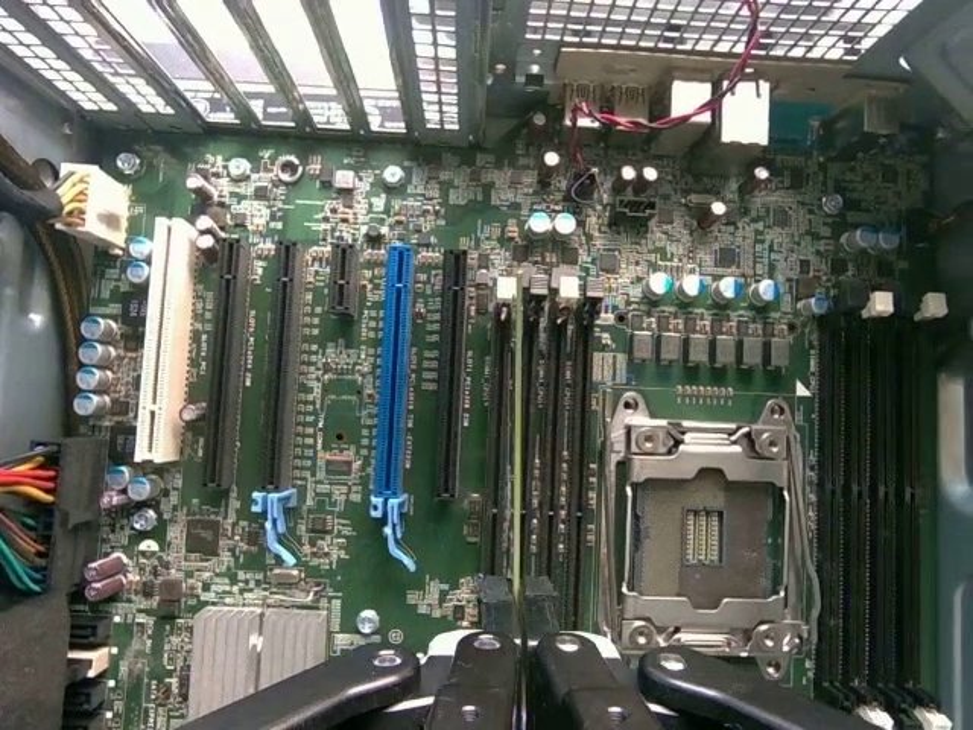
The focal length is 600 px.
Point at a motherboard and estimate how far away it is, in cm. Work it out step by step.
Pixel: (397, 376)
Opposite edges: (88, 433), (893, 433)
Span in pixels = 893 - 88 = 805 px
True span ≈ 30.4 cm
Distance = focal length × true span / span in pixels = 600 × 30.4 / 805 = 22.7 cm
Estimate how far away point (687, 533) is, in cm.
22.3
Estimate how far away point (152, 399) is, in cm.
20.9
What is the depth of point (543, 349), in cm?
22.6
